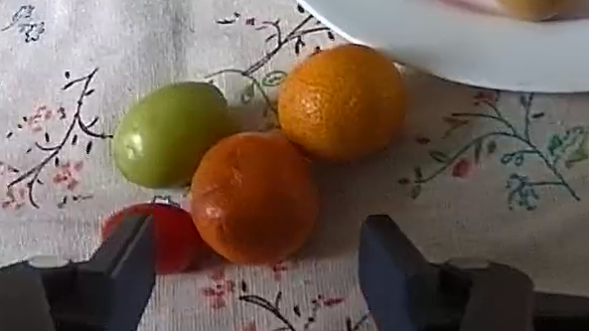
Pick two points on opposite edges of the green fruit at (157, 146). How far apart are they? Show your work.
Actual size ≈ 3.5 cm
Edge pixels: (128, 180), (210, 85)
Apparent size = sqrt((210 - 128)^2 + (180 - 85)^2) = 125 px
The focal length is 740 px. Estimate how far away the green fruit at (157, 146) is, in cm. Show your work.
Depth = focal length * actual size / apparent size = 740 * 3.5 / 125 = 20.7 cm
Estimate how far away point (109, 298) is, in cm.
9.9
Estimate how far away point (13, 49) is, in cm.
27.1
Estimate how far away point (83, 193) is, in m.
0.219
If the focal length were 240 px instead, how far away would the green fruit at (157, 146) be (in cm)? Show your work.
Depth = focal length * actual size / apparent size = 240 * 3.5 / 125 = 6.7 cm
